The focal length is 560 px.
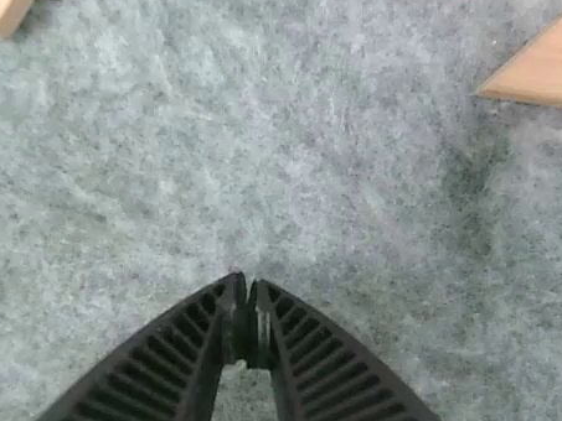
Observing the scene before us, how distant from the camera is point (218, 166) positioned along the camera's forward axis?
136mm

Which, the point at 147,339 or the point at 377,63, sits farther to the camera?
the point at 377,63

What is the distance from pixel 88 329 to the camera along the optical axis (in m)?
0.13

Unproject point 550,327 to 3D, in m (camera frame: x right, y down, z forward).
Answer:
(0.072, 0.031, 0.154)

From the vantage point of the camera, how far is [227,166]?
0.448 feet

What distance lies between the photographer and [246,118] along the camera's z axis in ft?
0.45

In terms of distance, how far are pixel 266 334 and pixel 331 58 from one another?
0.07 meters

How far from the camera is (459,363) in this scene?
0.486 ft

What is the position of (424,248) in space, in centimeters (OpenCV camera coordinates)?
(3.7, 1.0, 14.7)

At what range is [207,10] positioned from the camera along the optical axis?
13.6cm

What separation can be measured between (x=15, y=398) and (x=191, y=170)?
64 mm

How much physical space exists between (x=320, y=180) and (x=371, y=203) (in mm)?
15

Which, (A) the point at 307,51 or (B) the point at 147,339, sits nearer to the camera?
(B) the point at 147,339

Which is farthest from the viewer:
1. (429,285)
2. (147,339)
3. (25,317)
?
(429,285)

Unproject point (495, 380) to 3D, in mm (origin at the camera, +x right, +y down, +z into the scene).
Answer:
(56, 45, 150)

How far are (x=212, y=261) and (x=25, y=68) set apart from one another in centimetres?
6.2

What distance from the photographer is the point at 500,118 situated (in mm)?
152

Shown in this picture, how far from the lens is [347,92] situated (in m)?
0.14

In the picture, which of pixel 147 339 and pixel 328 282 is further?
pixel 328 282

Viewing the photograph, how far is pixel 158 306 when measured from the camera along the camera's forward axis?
132mm

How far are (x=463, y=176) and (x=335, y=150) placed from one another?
0.116 feet

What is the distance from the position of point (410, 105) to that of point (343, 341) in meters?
0.07

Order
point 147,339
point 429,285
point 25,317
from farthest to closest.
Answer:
point 429,285
point 25,317
point 147,339
